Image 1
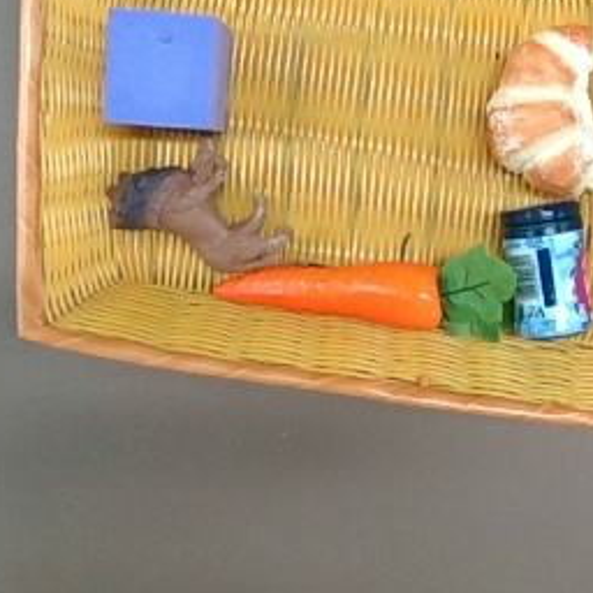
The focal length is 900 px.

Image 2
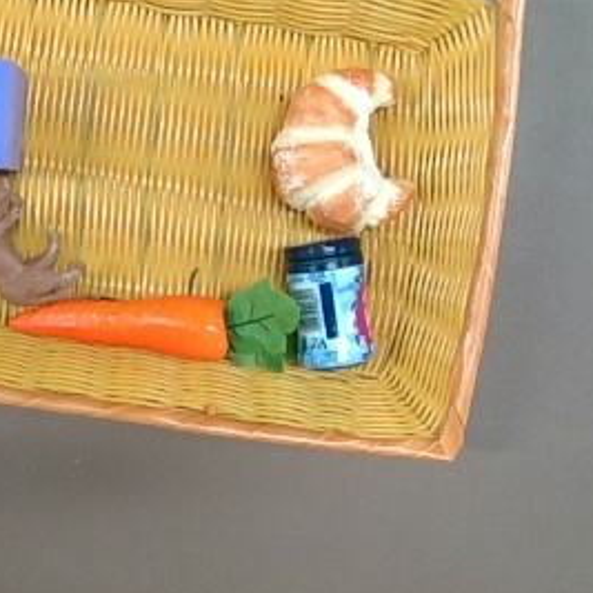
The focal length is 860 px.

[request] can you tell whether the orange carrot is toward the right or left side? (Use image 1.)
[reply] right
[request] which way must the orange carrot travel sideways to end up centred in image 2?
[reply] right
